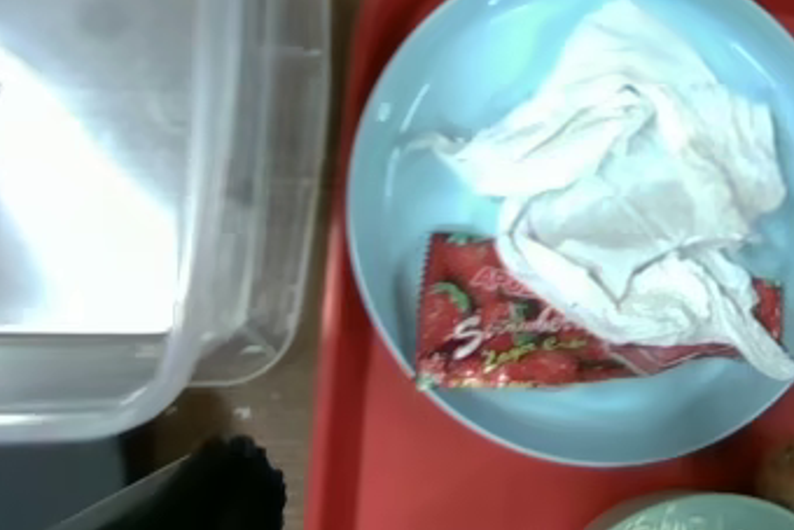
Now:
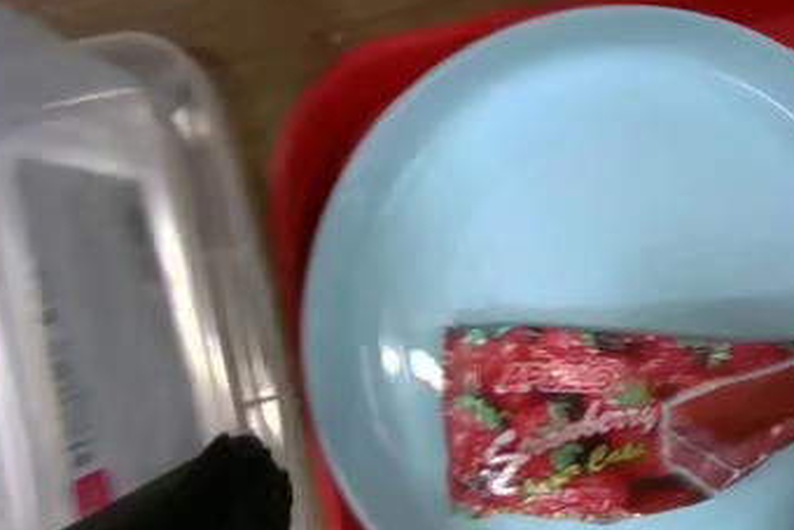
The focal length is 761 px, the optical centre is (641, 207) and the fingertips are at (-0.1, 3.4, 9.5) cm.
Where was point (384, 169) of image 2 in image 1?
[446, 34]
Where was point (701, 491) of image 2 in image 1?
[634, 372]
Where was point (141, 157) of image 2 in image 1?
out of view
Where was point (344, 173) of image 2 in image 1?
[423, 23]
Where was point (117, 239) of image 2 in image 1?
[254, 0]
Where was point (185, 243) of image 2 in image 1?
[276, 33]
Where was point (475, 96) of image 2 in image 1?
out of view
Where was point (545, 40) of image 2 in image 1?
out of view
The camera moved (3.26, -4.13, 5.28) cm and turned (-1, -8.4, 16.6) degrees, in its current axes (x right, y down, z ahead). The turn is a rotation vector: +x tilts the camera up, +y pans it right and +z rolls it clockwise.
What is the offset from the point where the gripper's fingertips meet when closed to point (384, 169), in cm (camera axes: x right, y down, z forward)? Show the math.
Same point in image 1: (446, 34)
Lens distortion: small
Without the rotation = (446, 34) rotated by (1, 8.4, -16.6) degrees = (518, 71)
Disparity in x = 518 - 384 = 134 px
Pixels from centre = 518 - 641 = -123 px
Depth = (focal length * move right - pixels from centre * move ahead) / disparity = (761 * 3.26 - (-123) * 5.28) / 134 = (2480.86 - (-649.44)) / 134 = 3130.3 / 134 = 23.4 cm
Right of the camera = (x - centre x) * depth / focal length = (384 - 641) * 23.4 / 761 = -7.9 cm
Down from the camera = (y - centre y) * depth / focal length = (169 - 207) * 23.4 / 761 = -1.2 cm
From the fingertips = (right, down, depth) - fingertips = (-7.9, -1.2, 23.4) - (-0.1, 3.4, 9.5) = (-7.8, -4.6, 13.9) cm
Between the fingers? no
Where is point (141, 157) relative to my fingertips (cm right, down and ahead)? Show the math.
Same point in image 1: out of view, so can't triangulate
Depth: about 20.1 cm
Right of the camera: about -13.4 cm
Down from the camera: about -1.3 cm
From the fingertips = (right, down, depth) - fingertips = (-13.4, -1.3, 20.1) - (-0.1, 3.4, 9.5) = (-13.3, -4.7, 10.6) cm
Between the fingers? no
